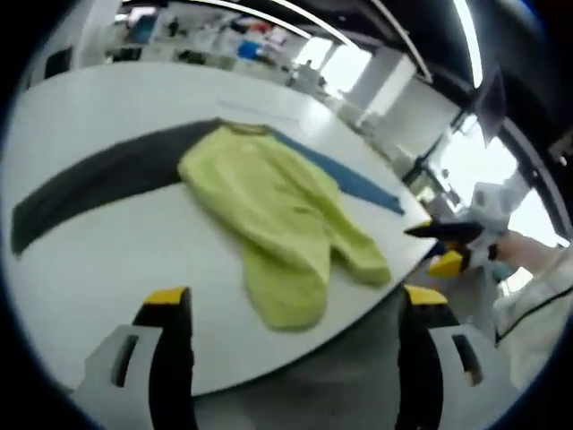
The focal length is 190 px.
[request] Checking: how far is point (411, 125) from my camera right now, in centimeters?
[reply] 361.5
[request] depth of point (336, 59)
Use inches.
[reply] 159.2
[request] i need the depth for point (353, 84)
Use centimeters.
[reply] 383.9
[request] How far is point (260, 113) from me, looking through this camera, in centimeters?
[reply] 51.2
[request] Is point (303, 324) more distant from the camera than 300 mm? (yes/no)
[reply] No
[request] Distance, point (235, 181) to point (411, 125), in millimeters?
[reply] 4847
